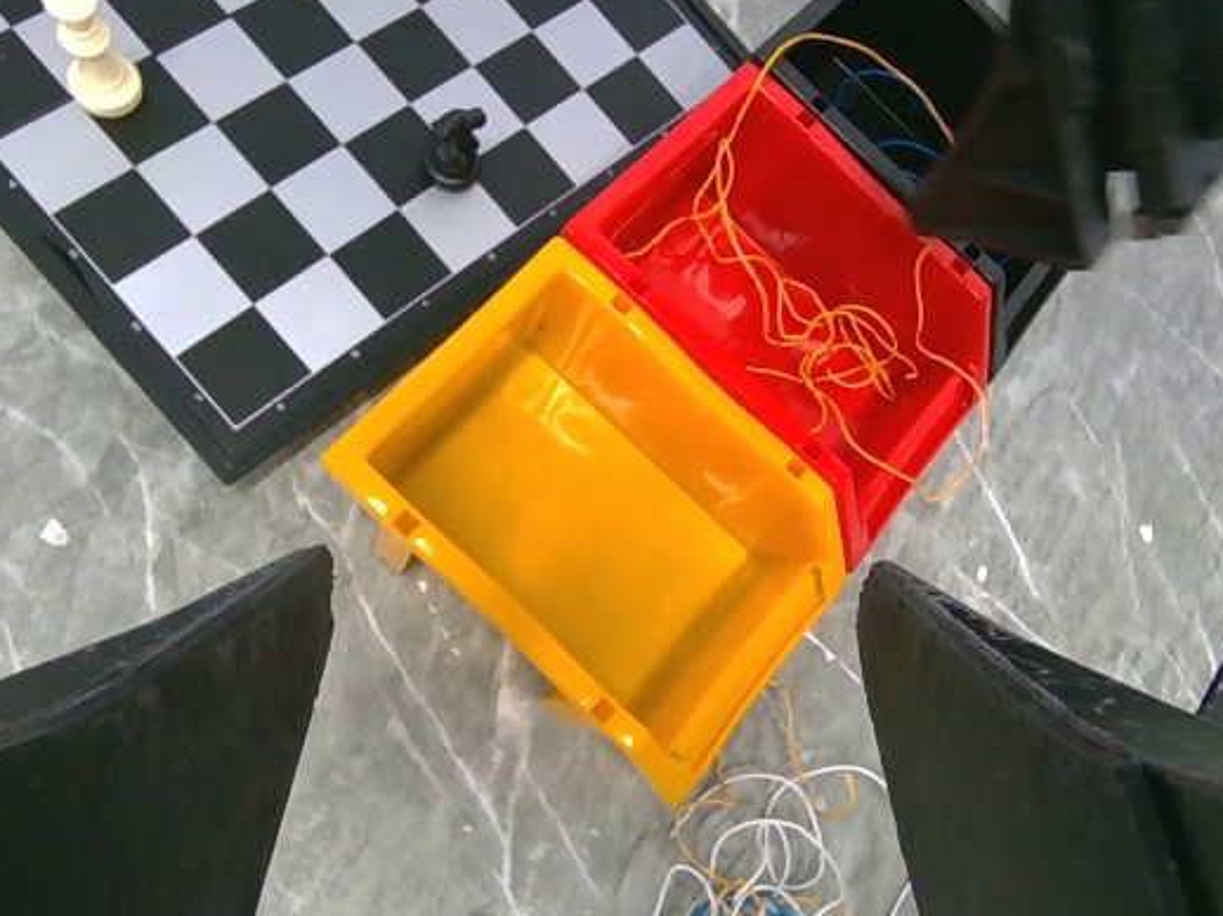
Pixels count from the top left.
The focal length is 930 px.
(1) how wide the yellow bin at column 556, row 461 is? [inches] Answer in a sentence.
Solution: I'd estimate 4.6 inches.
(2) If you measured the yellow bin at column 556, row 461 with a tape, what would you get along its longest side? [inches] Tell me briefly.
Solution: About 6.9 inches, I think.
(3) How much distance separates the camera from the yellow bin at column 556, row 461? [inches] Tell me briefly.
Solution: Close to 15.6 inches.
